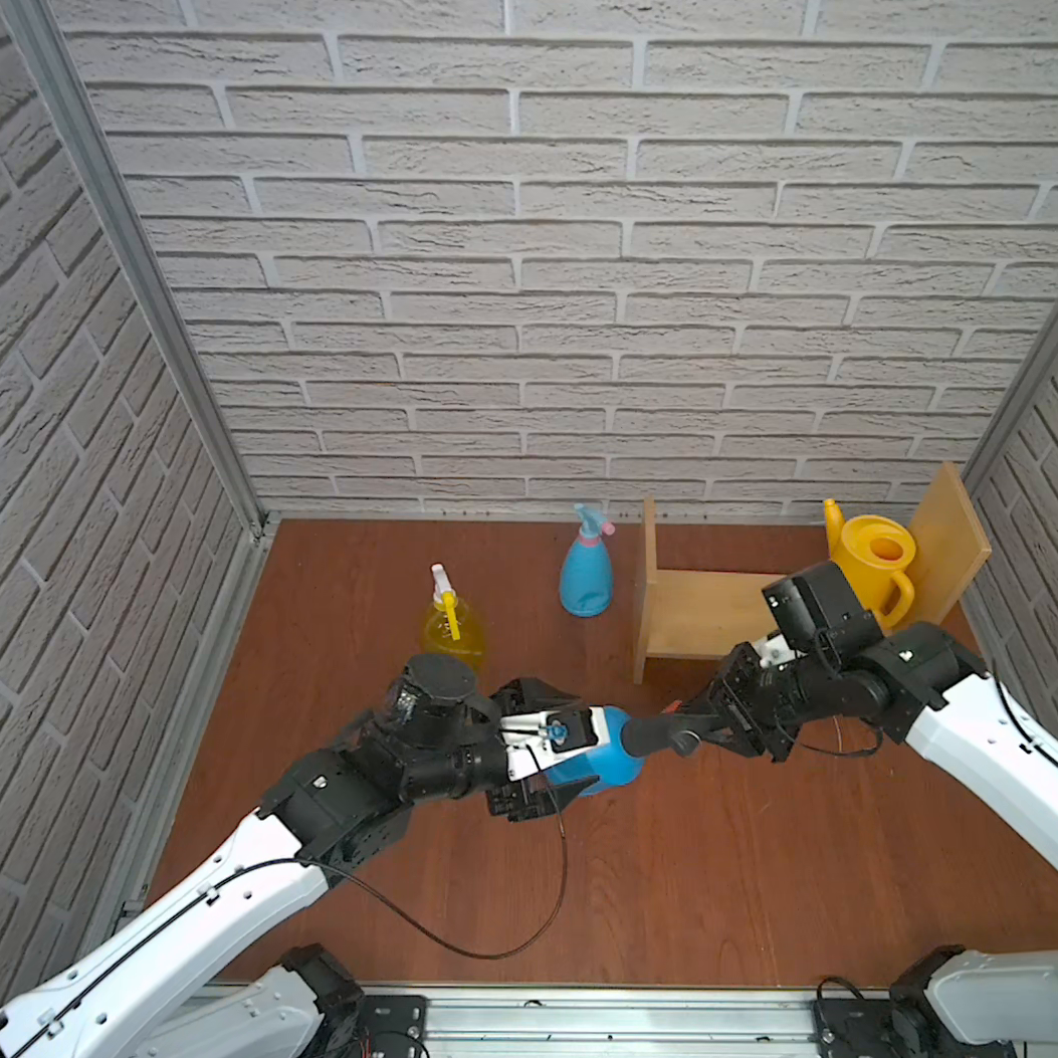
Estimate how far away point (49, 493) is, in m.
0.770
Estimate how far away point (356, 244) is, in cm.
91.0
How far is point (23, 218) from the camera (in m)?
0.730
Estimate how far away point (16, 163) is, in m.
0.723
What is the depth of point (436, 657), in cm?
56.2
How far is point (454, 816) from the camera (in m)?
0.905
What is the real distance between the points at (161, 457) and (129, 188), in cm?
32.4
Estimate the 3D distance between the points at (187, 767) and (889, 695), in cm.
86.7
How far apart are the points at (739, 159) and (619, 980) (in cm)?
93.2
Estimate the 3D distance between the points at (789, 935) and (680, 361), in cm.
75.7
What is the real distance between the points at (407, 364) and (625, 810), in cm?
68.4
